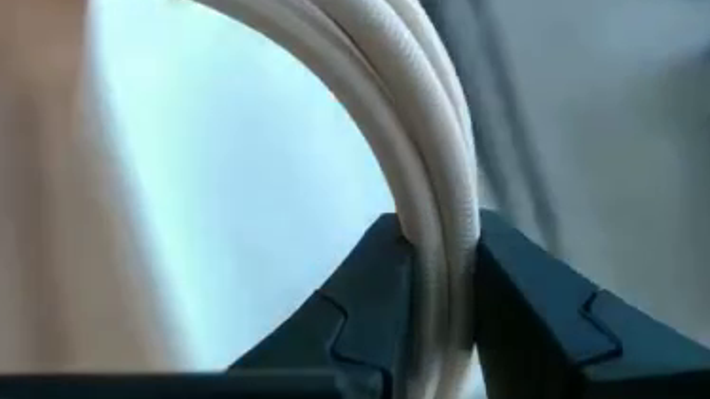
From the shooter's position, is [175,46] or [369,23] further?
[175,46]

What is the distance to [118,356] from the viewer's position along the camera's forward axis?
256 mm

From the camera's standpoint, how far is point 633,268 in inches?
73.65

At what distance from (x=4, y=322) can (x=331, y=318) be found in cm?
21.2

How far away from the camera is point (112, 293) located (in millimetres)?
260

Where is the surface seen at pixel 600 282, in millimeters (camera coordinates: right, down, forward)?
(709, 236, 1769)

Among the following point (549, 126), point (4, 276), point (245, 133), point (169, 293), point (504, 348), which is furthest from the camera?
point (549, 126)

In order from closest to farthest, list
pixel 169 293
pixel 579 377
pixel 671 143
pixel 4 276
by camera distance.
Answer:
pixel 579 377 → pixel 4 276 → pixel 169 293 → pixel 671 143

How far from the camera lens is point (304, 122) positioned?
33.1cm

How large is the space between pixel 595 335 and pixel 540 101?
6.248ft

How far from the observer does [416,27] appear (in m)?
0.085

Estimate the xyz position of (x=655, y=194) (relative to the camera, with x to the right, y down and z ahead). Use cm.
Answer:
(102.7, -1.6, 205.8)

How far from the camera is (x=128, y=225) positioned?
27.1 centimetres

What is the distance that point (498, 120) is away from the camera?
1.729 metres

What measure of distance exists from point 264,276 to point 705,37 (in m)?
2.953

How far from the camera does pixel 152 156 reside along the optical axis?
0.934ft

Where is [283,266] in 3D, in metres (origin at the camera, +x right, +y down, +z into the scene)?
(-0.033, 0.031, 0.302)

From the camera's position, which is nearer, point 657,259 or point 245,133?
point 245,133

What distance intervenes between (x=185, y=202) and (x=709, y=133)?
259.5 centimetres

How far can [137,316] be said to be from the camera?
0.865 feet

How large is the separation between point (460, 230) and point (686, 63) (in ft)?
9.214

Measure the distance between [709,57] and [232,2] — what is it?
304.1cm

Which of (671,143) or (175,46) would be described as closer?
(175,46)
